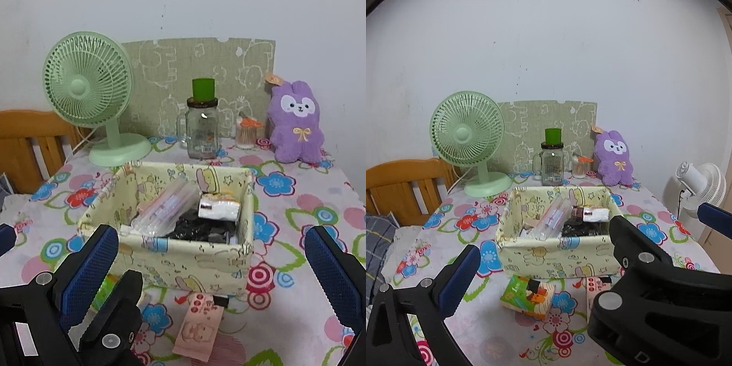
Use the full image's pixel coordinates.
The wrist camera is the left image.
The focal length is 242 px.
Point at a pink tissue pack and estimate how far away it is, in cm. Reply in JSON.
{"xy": [198, 329], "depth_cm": 21.4}
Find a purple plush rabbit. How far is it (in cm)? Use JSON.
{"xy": [294, 127], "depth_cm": 53.9}
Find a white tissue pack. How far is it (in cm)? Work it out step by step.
Pixel: (219, 208)
Opposite edges: (198, 204), (240, 210)
Span in the image = sqrt((240 - 198)**2 + (210 - 204)**2) = 42 px
Real span ~ 5.1 cm
Distance = focal length * real span / span in the image = 242 * 5.1 / 42 = 29.4 cm
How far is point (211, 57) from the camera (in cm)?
59.9
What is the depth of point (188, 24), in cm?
55.7
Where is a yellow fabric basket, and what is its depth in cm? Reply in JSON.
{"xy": [182, 257], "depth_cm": 23.2}
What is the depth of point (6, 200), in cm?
57.1
